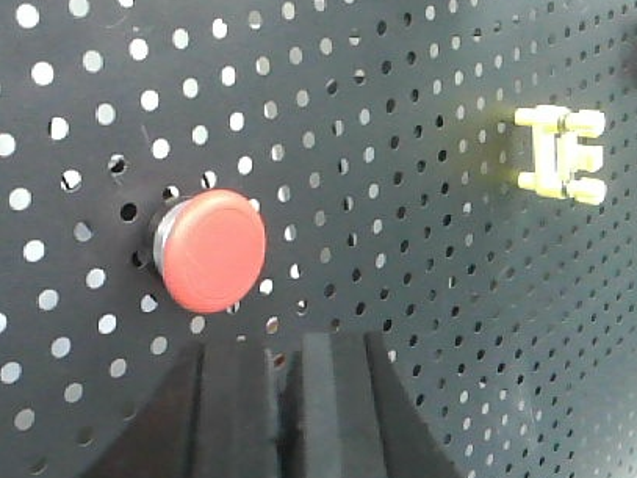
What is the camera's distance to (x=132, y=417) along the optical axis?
25.9 cm

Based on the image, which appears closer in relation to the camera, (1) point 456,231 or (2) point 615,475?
(1) point 456,231

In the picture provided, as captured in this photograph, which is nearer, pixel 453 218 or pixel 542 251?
pixel 453 218

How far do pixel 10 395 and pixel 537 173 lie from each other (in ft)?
0.83

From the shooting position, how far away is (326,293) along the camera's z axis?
1.051 ft

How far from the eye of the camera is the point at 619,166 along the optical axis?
47.1 centimetres

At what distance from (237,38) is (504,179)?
0.597 ft

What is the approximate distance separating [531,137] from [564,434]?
0.19 metres

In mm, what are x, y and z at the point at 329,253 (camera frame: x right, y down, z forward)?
(4, 6, 313)

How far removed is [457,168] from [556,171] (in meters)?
0.05

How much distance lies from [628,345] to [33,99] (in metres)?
0.43

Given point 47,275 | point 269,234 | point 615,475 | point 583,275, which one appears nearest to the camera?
point 47,275

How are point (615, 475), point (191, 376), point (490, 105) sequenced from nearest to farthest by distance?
point (191, 376)
point (490, 105)
point (615, 475)

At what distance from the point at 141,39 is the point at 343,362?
166 mm

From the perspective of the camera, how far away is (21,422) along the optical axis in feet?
0.76

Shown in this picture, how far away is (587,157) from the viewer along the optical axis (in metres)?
0.37

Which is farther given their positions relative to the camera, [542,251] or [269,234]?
[542,251]

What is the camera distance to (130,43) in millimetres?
233

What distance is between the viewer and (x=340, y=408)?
0.09 m

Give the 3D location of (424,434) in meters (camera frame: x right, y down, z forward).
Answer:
(0.012, 0.022, 0.089)

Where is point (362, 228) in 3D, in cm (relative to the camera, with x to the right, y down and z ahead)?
(1.8, -0.5, 32.3)

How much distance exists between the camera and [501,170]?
38.7 cm

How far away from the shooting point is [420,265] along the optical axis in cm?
35.5
